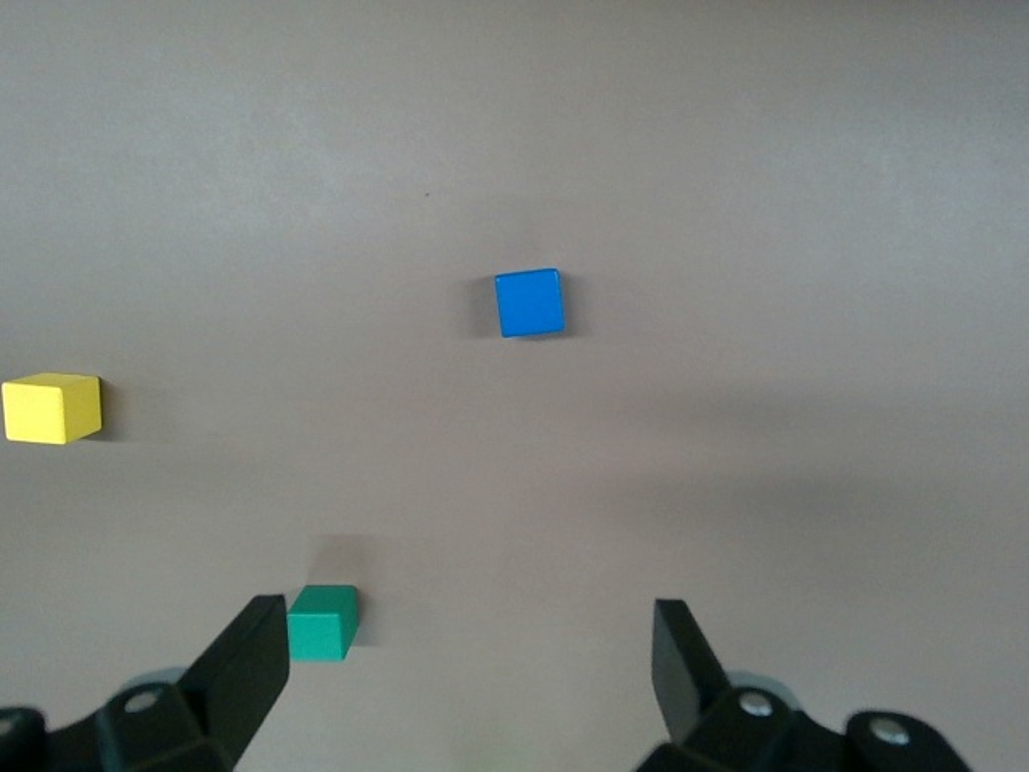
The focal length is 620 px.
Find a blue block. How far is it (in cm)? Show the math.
Pixel: (529, 303)
Opposite edges: (498, 307), (563, 299)
Span in the image = sqrt((563 - 498)**2 + (307 - 299)**2) = 65 px
Physical span ~ 5.2 cm
Distance = focal length * physical span / span in the image = 620 * 5.2 / 65 = 49.6 cm
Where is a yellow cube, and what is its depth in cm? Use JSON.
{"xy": [52, 407], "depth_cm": 50.9}
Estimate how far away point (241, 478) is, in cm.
57.7
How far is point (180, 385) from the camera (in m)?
0.558
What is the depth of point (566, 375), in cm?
55.4
